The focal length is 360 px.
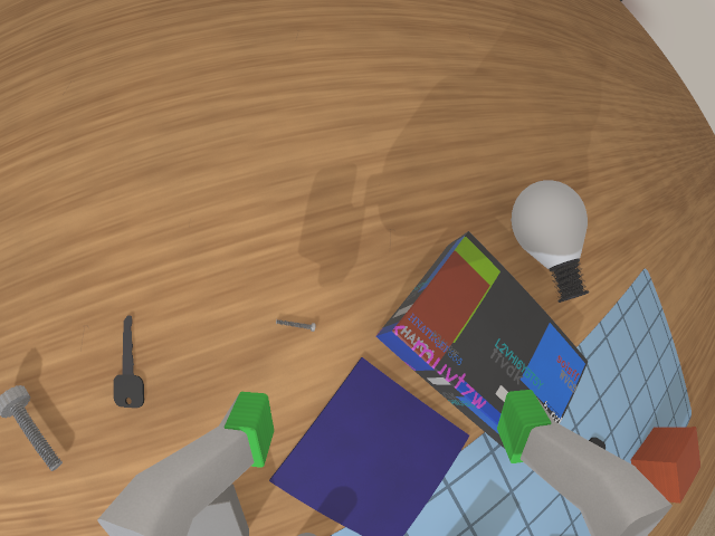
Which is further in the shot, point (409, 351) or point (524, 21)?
point (524, 21)

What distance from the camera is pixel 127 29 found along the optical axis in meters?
0.225

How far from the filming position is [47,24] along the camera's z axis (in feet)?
0.667

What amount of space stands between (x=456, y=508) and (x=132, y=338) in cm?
22.4

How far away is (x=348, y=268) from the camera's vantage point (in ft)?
0.719

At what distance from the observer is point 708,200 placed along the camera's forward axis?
465mm

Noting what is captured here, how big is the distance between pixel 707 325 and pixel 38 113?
80.3 cm

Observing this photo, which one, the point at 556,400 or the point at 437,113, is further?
the point at 437,113

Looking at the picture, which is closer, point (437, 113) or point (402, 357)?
point (402, 357)

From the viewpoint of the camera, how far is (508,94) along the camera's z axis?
0.320m

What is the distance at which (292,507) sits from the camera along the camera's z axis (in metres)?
0.170

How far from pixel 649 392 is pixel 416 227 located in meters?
0.305

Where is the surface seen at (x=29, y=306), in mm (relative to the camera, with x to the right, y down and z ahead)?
(-200, 24, 155)

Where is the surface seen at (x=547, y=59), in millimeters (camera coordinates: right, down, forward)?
(253, -277, 378)

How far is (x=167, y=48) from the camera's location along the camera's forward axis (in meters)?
0.229

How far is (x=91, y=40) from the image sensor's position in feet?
0.696

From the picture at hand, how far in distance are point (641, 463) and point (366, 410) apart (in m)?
0.284
